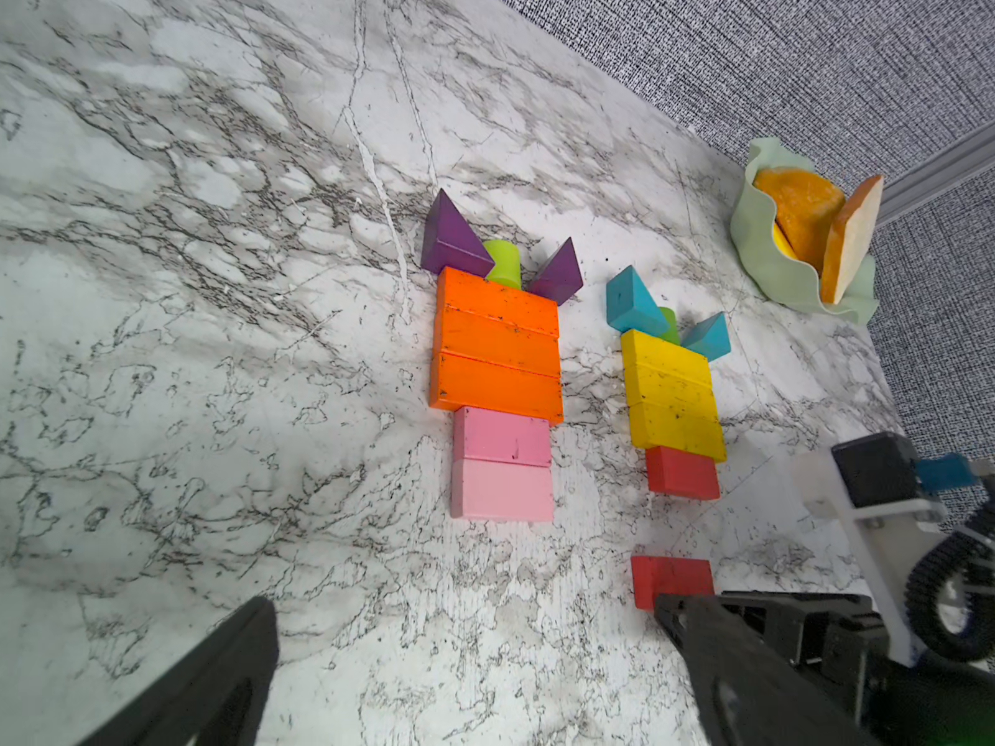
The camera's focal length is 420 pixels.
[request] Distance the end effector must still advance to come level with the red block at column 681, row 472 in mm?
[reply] Approximately 181 mm
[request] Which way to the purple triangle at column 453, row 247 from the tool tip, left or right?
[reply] Left
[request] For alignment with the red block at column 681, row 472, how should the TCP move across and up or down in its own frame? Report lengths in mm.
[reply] 152 mm right / 105 mm down
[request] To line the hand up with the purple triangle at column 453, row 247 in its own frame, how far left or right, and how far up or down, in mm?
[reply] 11 mm left / 40 mm up
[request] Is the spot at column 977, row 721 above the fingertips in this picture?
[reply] No
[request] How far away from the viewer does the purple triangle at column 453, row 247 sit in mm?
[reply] Approximately 258 mm
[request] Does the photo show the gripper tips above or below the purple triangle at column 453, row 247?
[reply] Below
